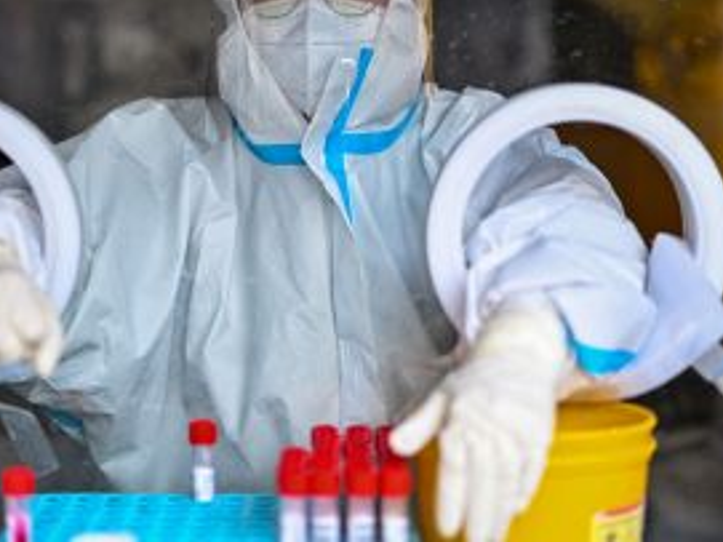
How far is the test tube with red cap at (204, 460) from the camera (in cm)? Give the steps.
Opposite edges: (203, 418), (203, 502)
True span ≈ 6.3 cm
Span in pixels = 502 - 418 = 84 px
Focal length ≈ 2780 px
Distance from the camera = focal length · true span / span in pixels = 2780 · 6.3 / 84 = 208.5 cm
